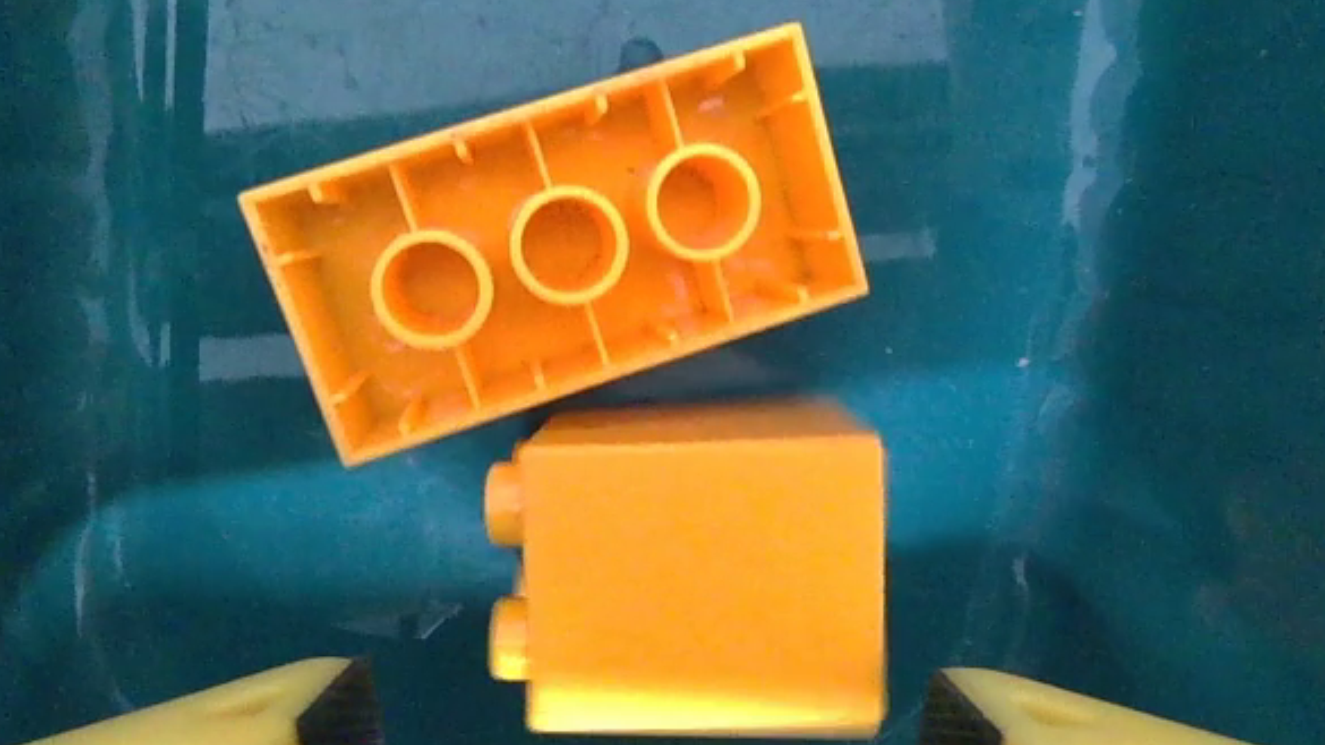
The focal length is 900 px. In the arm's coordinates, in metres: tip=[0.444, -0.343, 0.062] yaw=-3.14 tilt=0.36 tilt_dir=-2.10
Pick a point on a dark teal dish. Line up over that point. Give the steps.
Dark teal dish: pixel (114, 286)
Where the gripper would land: (645, 696)
Error right in the picture ≈ -0.063 m
Error up in the picture ≈ 0.043 m
Picture right, in the arm's axes = (cos(yaw), sin(yaw)) = (cos(-3.14), sin(-3.14)) = (-1.000, -0.002)
Picture up, in the arm's axes = (-sin(yaw), cos(yaw)) = (0.002, -1.000)
Move = error right · picture right + error up · picture up = -0.063 · (-1.000, -0.002) + 0.043 · (0.002, -1.000) = (0.063, -0.043) m
New position = tip + move = (0.444, -0.343) + (0.063, -0.043) = (0.507, -0.386) m
Distance to move = √(0.063² + (-0.043)²) = 0.076 m
Lined up to begin with (within 0.02 m)? 0.076 ≥ 0.02, so no
